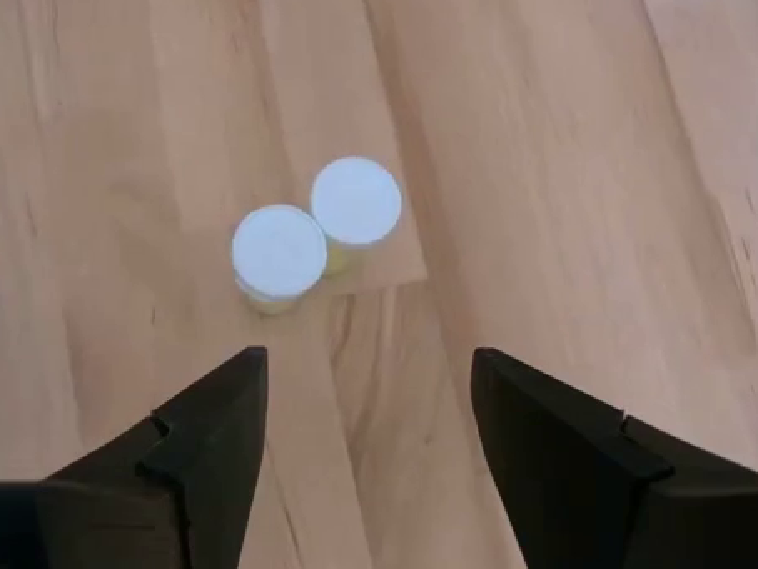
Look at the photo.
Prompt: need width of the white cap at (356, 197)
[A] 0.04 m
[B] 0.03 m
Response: [B]

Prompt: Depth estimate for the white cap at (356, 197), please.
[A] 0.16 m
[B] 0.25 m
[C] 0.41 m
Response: [A]

